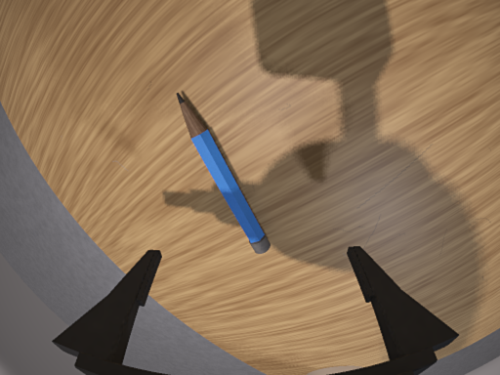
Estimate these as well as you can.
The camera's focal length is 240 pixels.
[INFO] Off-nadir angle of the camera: 30°
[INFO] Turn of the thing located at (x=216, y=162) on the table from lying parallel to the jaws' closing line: 65°
